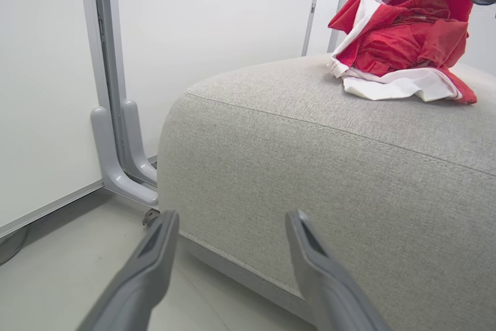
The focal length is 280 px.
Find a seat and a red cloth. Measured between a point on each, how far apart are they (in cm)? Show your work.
Seat: pixel (452, 192), depth ~ 24.1 cm
Red cloth: pixel (411, 37), depth ~ 32.6 cm
Offset in the image plane ~ 18.7 cm
Depth offset = 32.6 - 24.1 = 8.5 cm
Straight-line distance = sqrt(offset in the image plane**2 + depth offset**2) = sqrt(18.7**2 + 8.5**2) = 20.5 cm
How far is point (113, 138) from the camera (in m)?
0.627
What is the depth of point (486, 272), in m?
0.238
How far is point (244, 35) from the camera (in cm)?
91.9
